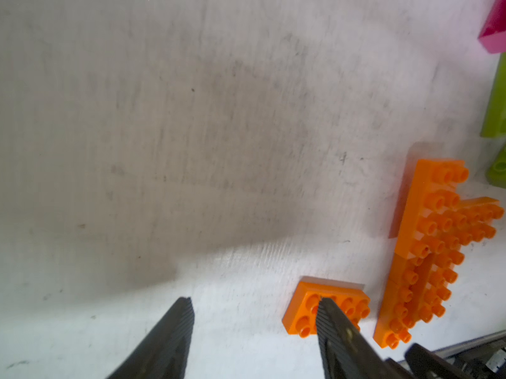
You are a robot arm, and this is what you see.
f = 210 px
from the fingertips, is the orange lego brick at (432,203) under 0.23 meters away

yep

